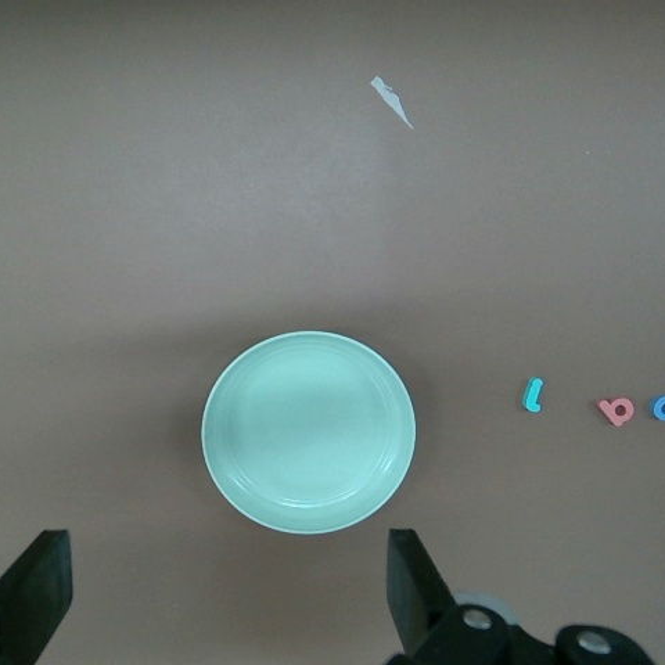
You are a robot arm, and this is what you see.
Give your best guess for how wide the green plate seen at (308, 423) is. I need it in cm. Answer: Approximately 20 centimeters
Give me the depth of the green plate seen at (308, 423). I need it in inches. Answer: Approximately 20 inches
